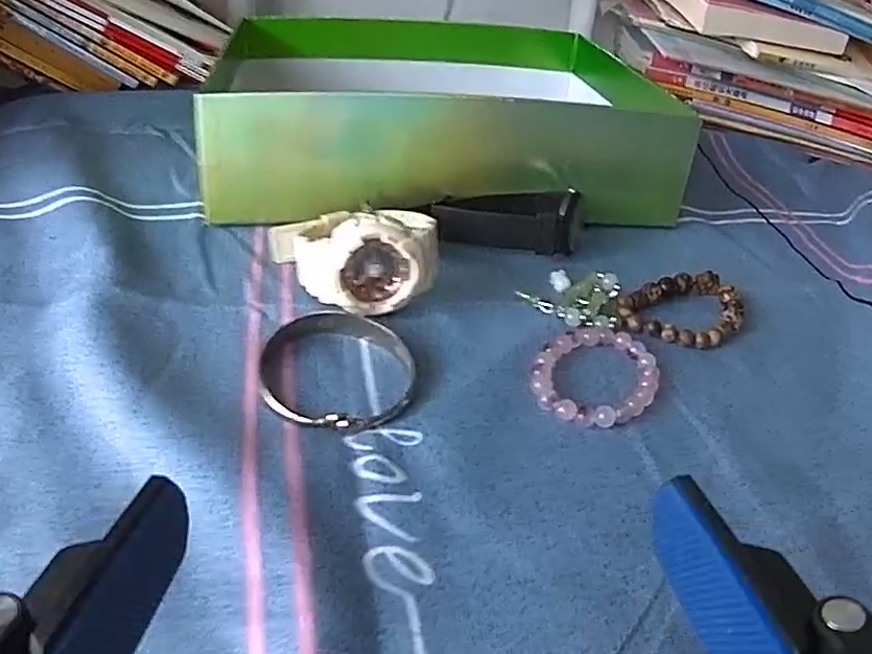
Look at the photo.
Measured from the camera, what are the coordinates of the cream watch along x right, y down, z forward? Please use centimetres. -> -2.0, -1.8, 26.3
